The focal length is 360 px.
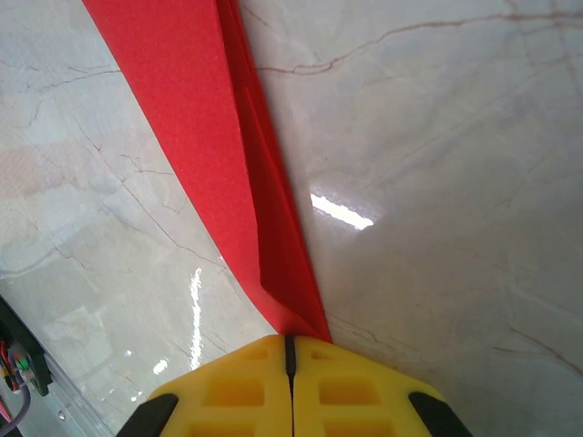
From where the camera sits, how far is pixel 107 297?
16.8 cm

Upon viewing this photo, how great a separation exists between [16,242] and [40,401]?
0.263 m

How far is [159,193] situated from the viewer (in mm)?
108

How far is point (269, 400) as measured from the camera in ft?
0.200

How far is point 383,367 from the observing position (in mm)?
71

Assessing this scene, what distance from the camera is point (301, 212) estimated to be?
7.7 centimetres

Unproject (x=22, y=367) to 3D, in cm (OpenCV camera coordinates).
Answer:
(-25.0, 13.9, 33.4)

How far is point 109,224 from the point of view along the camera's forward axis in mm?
138

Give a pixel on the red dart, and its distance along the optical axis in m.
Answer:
(201, 119), 0.081 m

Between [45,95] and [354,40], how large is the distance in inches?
5.04

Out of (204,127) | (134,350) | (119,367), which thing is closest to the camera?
(204,127)

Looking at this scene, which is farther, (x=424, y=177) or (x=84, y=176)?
(x=84, y=176)

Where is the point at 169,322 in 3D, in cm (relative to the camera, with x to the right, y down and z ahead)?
(-4.5, 3.9, 13.5)

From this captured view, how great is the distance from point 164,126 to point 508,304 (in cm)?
8.5

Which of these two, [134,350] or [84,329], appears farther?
[84,329]

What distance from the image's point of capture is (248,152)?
2.99 inches

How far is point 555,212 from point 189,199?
8.3 cm

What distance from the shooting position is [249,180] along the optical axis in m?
0.079
